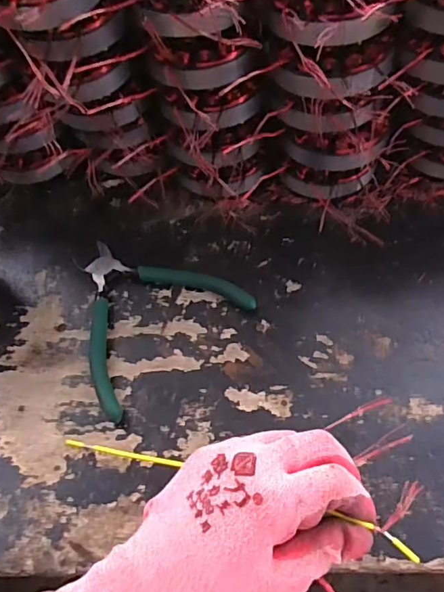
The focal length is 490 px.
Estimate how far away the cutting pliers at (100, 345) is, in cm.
37.9
